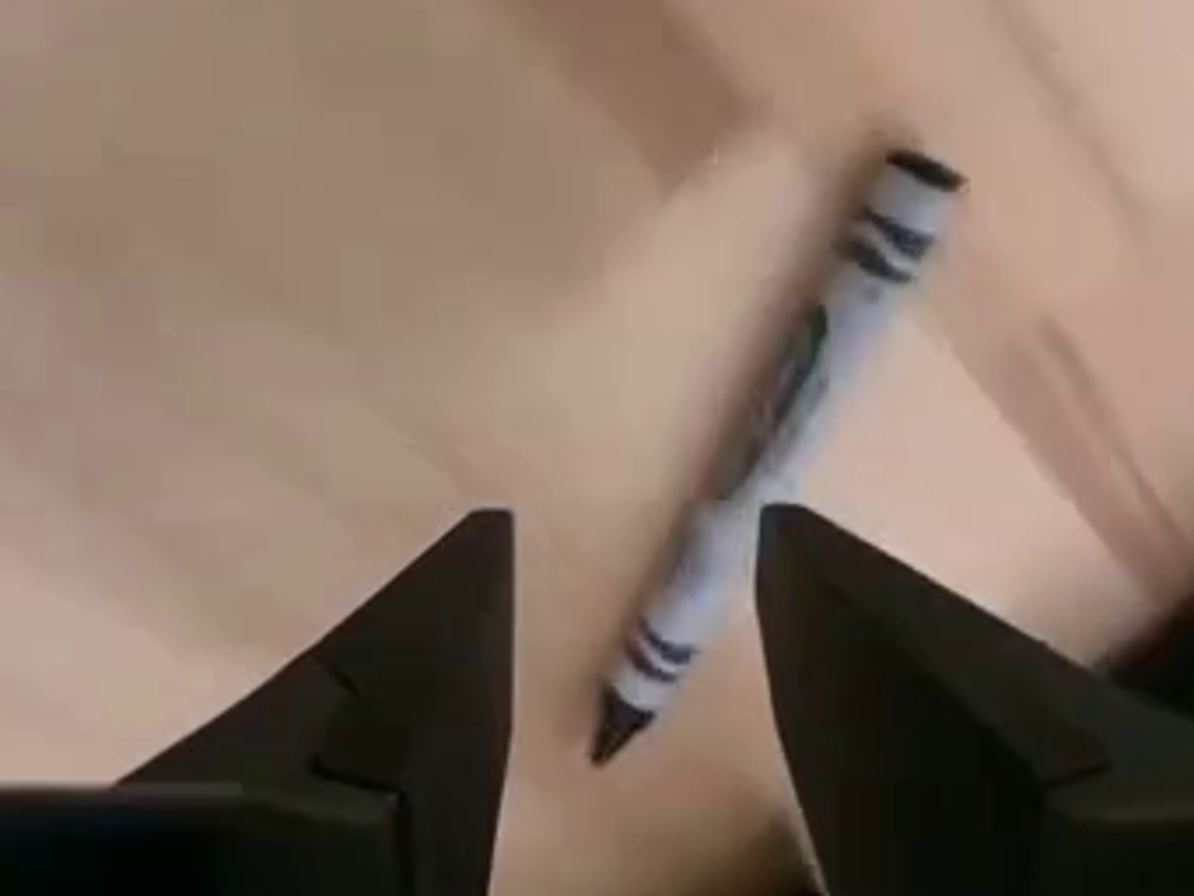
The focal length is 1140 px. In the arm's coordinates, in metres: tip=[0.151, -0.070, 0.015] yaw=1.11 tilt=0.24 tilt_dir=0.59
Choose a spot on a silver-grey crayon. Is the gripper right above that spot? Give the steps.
Silver-grey crayon: at (779, 446)
Where the gripper would land: (584, 406)
Error right in the image ≈ 0.025 m
Error up in the image ≈ -0.009 m
Image right, in the arm's axes = (cos(yaw), sin(yaw)) = (cos(1.11), sin(1.11)) = (0.445, 0.896)
Image up, in the arm's axes = (-sin(yaw), cos(yaw)) = (-0.896, 0.445)
Move = error right · image right + error up · image up = 0.025 · (0.445, 0.896) + (-0.009) · (-0.896, 0.445) = (0.019, 0.018) m
Target = tip + move = (0.151, -0.070) + (0.019, 0.018) = (0.170, -0.052) m
Length of the move = √(0.019² + 0.018²) = 0.026 m
Lined up (within 0.02 m)? 0.026 ≥ 0.02, so no
